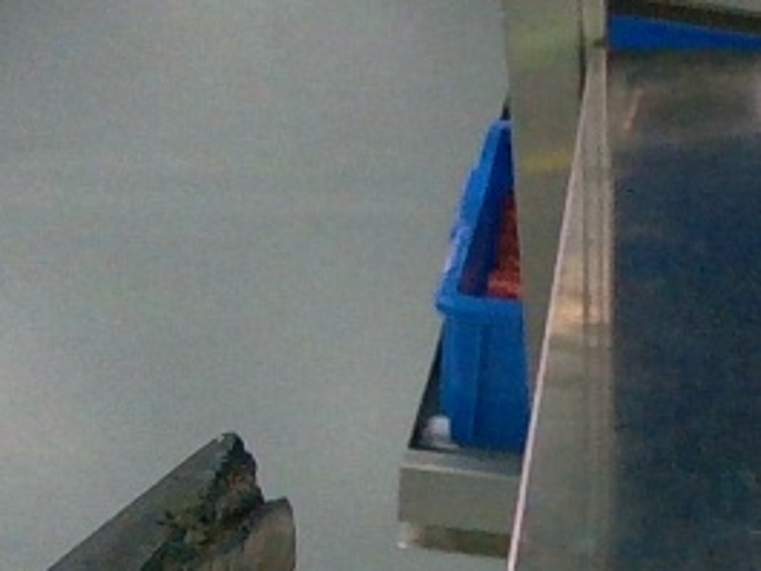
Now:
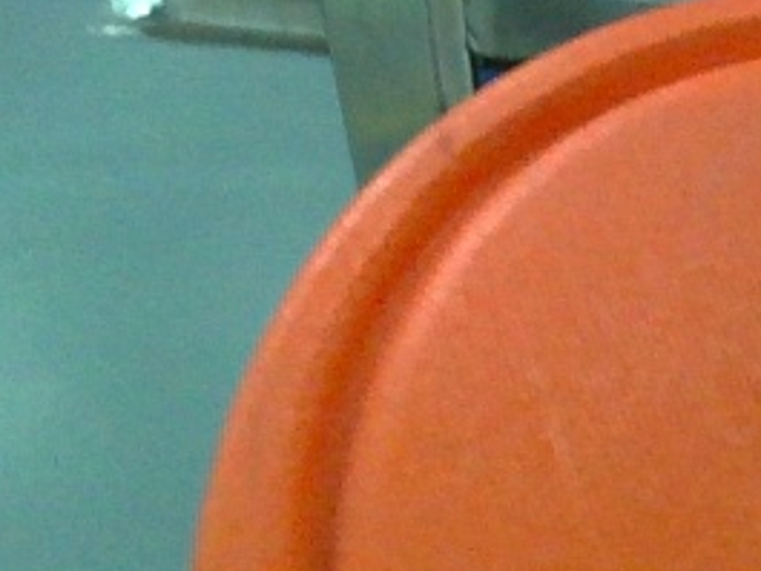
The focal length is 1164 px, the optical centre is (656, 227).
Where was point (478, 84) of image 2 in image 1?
[607, 14]
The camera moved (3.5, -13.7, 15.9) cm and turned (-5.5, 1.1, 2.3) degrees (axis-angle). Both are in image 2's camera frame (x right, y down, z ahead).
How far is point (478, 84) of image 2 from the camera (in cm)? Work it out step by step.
Same point in image 1: (607, 14)
Lens distortion: small
With the camera's turn undone = (607, 14) rotated by (5.5, -1.1, -2.3) degrees = (572, -102)
Shift in y = -102 - 84 = -186 px
Pixels from centre = -102 - 227 = -329 px
Depth = (focal length * move down - pixels from centre * move ahead) / shift = (1164 * (-13.7) - (-329) * 15.9) / (-186) = (-15946.8 - (-5231.1)) / (-186) = -10715.7 / (-186) = 57.6 cm
